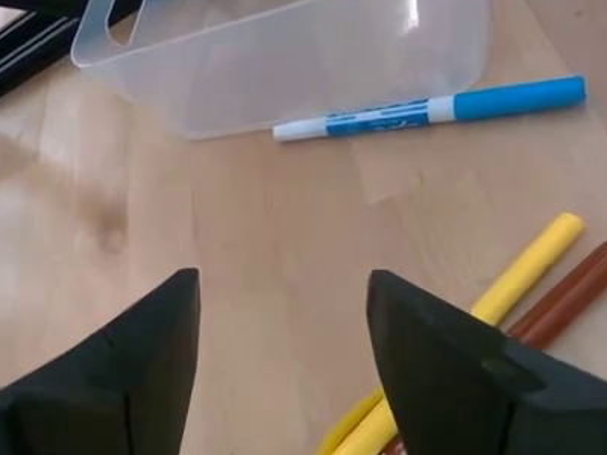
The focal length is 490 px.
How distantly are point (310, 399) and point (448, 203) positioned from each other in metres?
0.099

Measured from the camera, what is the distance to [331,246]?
0.228 m

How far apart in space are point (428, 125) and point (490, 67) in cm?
3.8

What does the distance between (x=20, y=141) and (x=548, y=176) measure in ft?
1.249

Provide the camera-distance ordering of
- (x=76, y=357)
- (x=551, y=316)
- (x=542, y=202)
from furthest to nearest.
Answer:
1. (x=542, y=202)
2. (x=551, y=316)
3. (x=76, y=357)

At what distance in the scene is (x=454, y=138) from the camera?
22.6cm

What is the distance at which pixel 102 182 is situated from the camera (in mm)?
315

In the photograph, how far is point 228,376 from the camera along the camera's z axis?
0.725 feet

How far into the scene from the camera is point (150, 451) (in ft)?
0.219

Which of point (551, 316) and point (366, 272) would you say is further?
point (366, 272)

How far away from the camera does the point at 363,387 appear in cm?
19.7

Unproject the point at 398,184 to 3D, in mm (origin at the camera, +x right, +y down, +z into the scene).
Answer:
(42, -20, 228)

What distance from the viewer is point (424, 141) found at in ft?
0.759

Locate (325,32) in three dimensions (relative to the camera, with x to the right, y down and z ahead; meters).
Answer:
(0.008, -0.077, 0.196)

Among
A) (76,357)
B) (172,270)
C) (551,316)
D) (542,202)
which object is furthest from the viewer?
(172,270)

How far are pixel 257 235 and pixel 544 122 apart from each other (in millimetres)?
134

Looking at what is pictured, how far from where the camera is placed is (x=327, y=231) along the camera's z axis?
0.762 ft

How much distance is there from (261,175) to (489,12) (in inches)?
5.10

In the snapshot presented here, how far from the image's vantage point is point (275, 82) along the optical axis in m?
0.231

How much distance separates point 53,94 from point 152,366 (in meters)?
0.400

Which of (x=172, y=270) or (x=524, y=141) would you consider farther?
(x=172, y=270)

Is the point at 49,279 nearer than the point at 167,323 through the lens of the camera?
No

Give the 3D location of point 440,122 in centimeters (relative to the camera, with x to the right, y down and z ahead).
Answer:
(6.0, -4.7, 22.8)
